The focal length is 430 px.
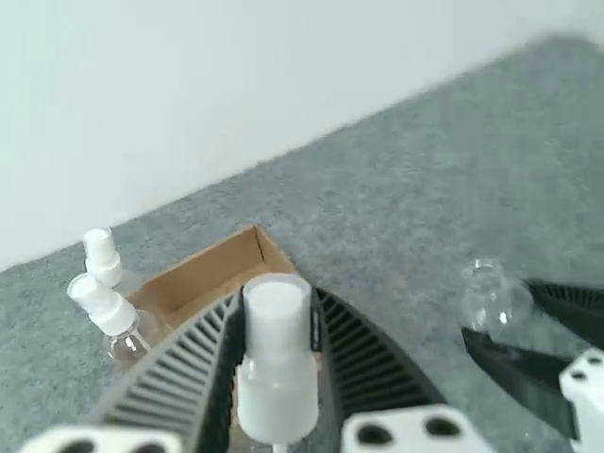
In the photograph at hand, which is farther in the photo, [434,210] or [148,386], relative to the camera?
[434,210]

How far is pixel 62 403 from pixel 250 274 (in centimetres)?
18.5

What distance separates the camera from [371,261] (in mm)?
382

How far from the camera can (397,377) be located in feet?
0.286

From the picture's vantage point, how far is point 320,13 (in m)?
0.460

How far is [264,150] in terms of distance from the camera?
553mm

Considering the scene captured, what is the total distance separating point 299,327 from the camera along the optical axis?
4.90 inches

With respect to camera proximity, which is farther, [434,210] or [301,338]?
[434,210]

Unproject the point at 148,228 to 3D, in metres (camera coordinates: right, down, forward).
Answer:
(-0.163, -0.001, 0.455)

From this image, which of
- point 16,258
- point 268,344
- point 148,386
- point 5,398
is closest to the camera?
point 148,386

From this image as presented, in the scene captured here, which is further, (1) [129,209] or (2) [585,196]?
(1) [129,209]

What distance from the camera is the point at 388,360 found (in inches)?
3.67

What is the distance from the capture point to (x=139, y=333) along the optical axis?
0.935 ft

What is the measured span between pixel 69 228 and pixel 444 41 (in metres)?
0.521

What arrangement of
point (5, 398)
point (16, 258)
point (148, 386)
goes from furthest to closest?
1. point (16, 258)
2. point (5, 398)
3. point (148, 386)

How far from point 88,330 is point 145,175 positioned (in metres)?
0.193

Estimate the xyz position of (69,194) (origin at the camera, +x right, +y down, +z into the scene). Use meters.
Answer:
(-0.258, -0.039, 0.476)

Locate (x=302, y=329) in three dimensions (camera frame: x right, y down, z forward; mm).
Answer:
(0, 30, 125)

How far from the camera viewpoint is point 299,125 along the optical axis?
0.547 metres

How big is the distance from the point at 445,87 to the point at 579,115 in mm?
145

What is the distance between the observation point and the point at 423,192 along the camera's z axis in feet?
1.376

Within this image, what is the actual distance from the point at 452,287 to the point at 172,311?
0.249 metres

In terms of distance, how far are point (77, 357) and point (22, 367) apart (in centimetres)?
5.2
